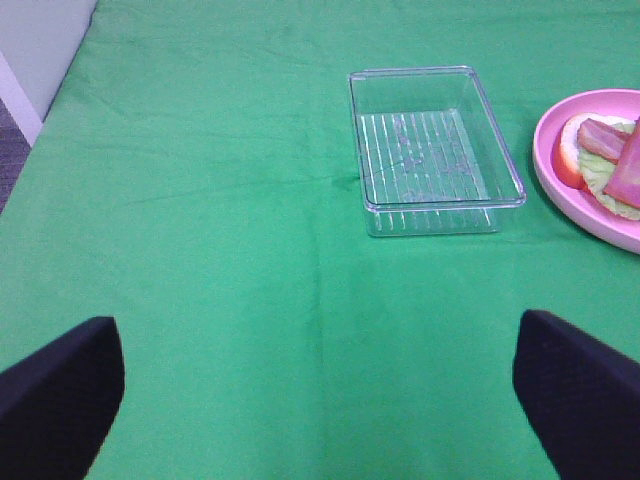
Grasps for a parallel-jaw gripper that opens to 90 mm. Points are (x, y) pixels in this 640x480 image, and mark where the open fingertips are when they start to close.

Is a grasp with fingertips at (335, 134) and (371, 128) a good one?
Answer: Yes

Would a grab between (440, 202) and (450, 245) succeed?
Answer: Yes

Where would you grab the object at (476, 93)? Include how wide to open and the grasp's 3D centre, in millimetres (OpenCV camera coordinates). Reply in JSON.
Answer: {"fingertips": [[327, 137], [379, 144]], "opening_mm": 54, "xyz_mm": [36, -80, 510]}

